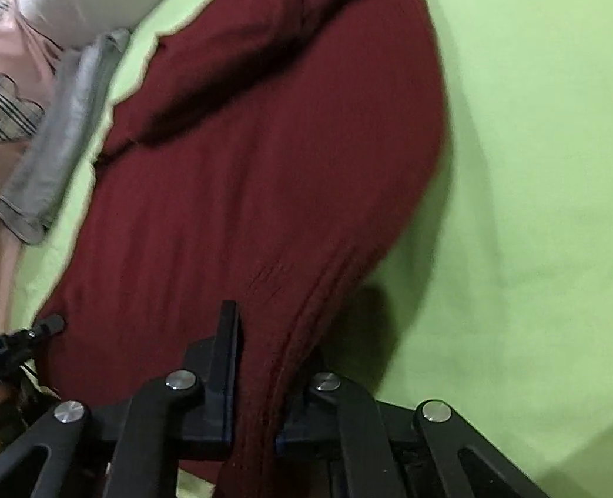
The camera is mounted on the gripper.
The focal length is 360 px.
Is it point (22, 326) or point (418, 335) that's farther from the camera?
point (22, 326)

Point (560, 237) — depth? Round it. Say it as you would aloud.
ten centimetres

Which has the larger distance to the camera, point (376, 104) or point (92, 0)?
point (92, 0)

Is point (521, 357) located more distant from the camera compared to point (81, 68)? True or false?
false

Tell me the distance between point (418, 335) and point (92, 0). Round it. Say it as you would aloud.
eighty-six centimetres

